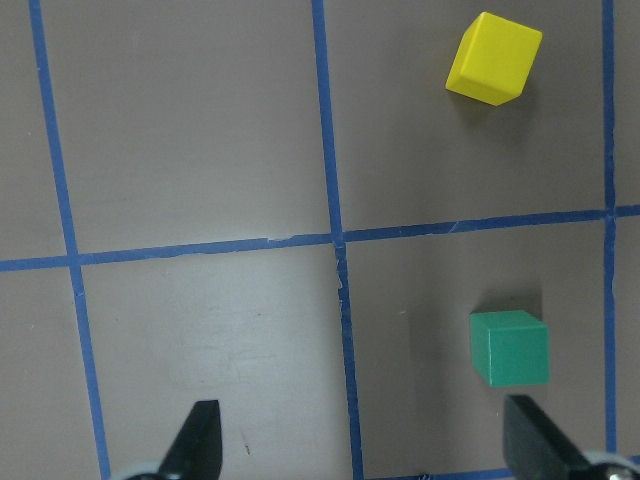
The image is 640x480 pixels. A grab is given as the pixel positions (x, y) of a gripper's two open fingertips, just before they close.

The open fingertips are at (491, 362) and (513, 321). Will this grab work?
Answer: No

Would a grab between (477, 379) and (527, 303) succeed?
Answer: Yes

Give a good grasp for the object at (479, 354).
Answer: [[476, 380], [532, 304]]

